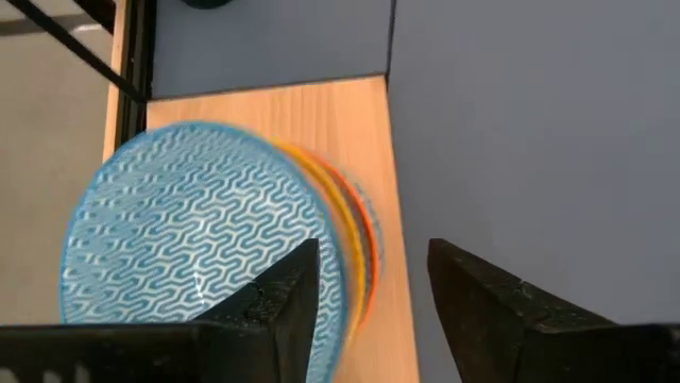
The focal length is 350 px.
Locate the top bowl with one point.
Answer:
(192, 228)

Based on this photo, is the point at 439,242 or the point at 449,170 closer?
the point at 439,242

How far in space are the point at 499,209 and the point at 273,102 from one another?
20.9 cm

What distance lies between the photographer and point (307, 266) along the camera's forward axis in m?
0.085

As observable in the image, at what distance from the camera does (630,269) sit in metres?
0.279

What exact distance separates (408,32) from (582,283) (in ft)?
0.872

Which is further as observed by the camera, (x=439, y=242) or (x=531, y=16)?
(x=531, y=16)

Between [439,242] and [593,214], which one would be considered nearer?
[439,242]

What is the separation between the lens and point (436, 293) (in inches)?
3.91

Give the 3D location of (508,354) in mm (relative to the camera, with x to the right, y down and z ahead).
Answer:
(31, 30, 64)

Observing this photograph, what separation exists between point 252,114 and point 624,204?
1.040 feet

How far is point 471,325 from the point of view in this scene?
3.09 inches

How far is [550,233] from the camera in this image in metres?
0.287

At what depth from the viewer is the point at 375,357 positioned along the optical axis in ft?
0.802

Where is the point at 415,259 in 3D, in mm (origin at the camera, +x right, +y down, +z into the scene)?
(63, 55, 297)

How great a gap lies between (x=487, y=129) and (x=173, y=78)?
0.299 meters

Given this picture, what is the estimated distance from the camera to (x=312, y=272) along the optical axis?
8.9cm

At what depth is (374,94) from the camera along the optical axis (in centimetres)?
26.8
